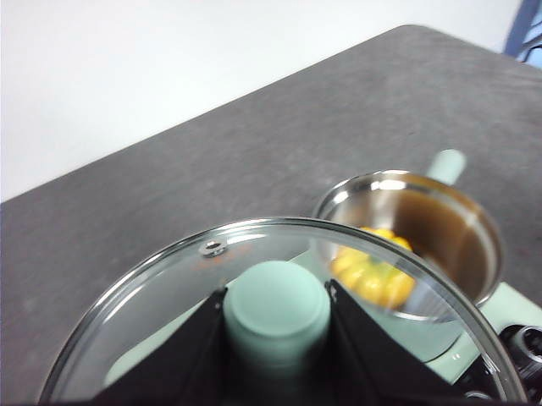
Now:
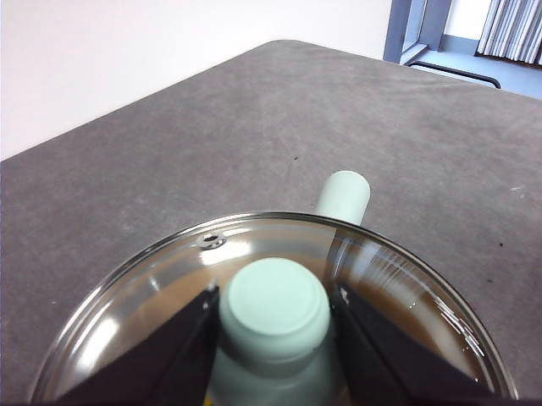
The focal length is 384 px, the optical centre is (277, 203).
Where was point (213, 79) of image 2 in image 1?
[350, 59]
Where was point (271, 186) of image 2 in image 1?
[390, 152]
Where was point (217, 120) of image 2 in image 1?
[352, 96]
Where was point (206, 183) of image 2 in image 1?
[343, 144]
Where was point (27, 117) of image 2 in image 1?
[227, 83]
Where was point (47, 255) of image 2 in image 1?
[247, 176]
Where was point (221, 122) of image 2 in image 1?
[355, 97]
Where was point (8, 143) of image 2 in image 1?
[214, 99]
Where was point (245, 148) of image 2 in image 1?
[372, 121]
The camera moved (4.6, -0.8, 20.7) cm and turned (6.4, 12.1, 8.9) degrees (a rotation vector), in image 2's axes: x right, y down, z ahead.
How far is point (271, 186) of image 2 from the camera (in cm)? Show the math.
Match in image 1: (390, 152)
Lens distortion: small
Corrected for the turn = (390, 152) rotated by (-6.4, -12.1, -8.9) degrees = (300, 186)
Shift in x = 300 - 271 = 29 px
Pixels from centre = 300 - 277 = 23 px
Depth = (focal length × move right - pixels from centre × move ahead) / shift = (384 × 4.6 - 23 × 20.7) / 29 = (1766.4 - 476.1) / 29 = 1290.3 / 29 = 44.5 cm
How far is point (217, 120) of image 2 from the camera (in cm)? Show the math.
Match in image 1: (352, 96)
Lens distortion: small
Corrected for the turn = (352, 96) rotated by (-6.4, -12.1, -8.9) degrees = (256, 138)
Shift in x = 256 - 217 = 39 px
Pixels from centre = 256 - 277 = -21 px
Depth = (focal length × move right - pixels from centre × move ahead) / shift = (384 × 4.6 - (-21) × 20.7) / 39 = (1766.4 - (-434.7)) / 39 = 2201.1 / 39 = 56.4 cm
